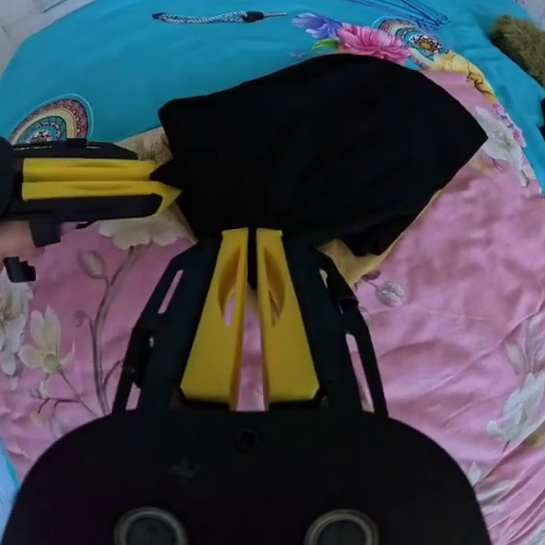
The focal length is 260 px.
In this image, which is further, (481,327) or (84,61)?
(84,61)

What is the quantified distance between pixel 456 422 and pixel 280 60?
1.705ft

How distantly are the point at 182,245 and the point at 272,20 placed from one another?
44.0 centimetres

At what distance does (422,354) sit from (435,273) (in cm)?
8.2

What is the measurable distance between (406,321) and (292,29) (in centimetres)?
47.3

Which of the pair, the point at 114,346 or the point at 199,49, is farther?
the point at 199,49

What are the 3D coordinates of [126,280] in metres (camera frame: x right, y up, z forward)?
(-0.143, -0.011, 0.237)

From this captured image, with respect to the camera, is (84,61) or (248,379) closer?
(248,379)

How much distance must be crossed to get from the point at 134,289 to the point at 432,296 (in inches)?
11.66

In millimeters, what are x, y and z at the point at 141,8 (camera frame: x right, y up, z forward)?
(-262, 528, 321)

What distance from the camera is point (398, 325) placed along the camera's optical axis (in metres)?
0.242

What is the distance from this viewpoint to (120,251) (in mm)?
241

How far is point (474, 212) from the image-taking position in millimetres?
261

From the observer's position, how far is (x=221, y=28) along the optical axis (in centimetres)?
32.6

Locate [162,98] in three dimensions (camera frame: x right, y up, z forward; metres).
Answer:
(-0.151, 0.235, 0.293)

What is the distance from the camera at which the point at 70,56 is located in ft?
0.997

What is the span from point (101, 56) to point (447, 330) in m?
0.659

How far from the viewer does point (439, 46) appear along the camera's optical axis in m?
0.333

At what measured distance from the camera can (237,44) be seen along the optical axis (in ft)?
1.046

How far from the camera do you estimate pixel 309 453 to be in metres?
0.048

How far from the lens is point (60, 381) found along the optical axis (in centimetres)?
21.7
